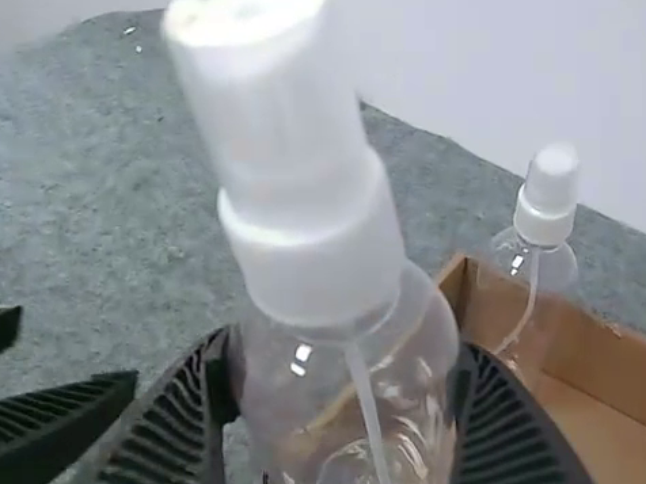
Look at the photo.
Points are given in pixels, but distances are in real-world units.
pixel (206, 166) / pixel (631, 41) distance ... 33 cm.
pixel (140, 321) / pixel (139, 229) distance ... 8 cm.
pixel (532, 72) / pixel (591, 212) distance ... 13 cm.
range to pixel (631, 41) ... 43 cm.
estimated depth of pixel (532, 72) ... 49 cm.
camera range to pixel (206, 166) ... 49 cm.
